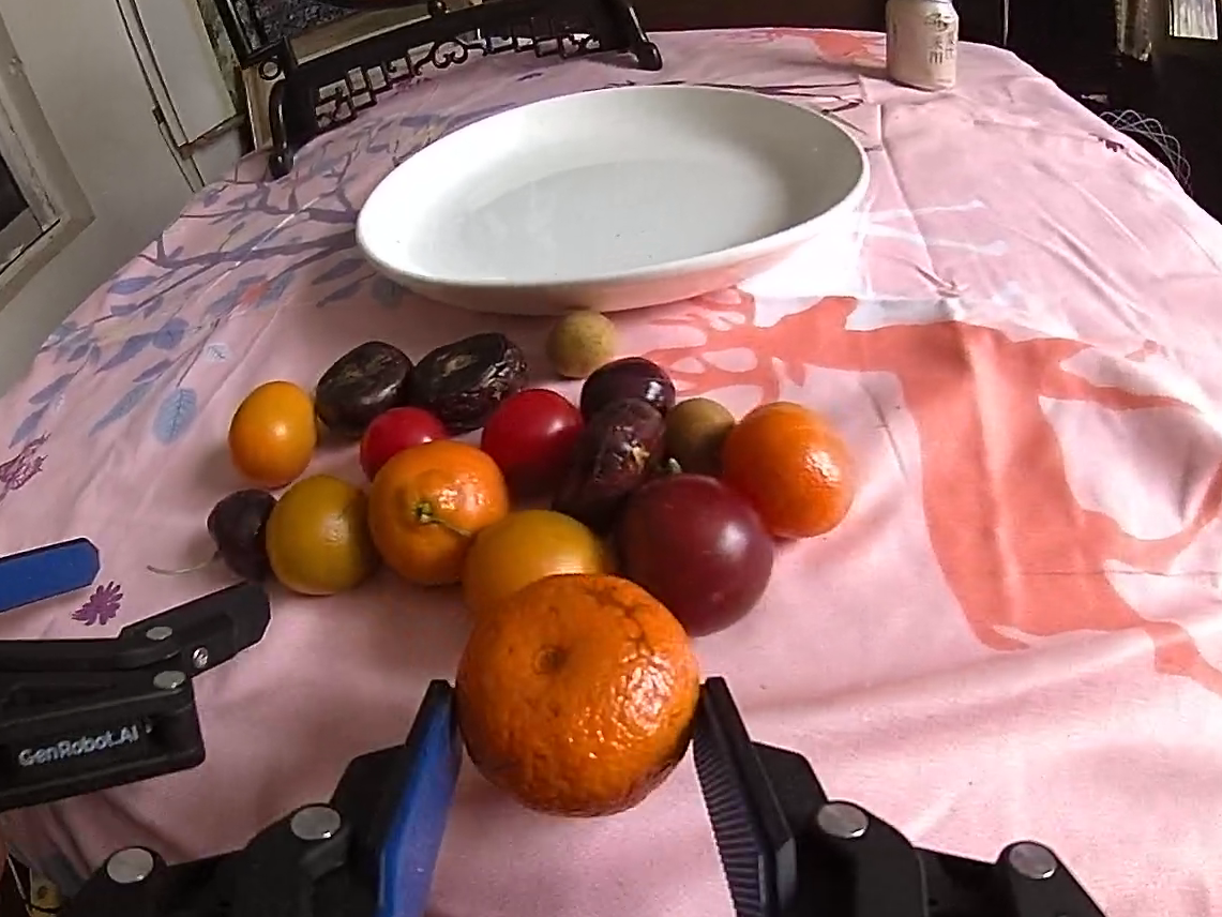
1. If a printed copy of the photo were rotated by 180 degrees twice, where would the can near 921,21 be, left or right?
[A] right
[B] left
[A] right
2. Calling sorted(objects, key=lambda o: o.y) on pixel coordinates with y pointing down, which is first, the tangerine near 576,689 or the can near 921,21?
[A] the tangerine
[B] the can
[B] the can
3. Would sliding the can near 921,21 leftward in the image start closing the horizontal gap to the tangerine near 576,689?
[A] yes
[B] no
[A] yes
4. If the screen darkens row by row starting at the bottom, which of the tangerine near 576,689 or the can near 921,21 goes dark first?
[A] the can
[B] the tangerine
[B] the tangerine
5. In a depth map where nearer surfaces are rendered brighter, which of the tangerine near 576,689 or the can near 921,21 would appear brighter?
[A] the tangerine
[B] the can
[A] the tangerine
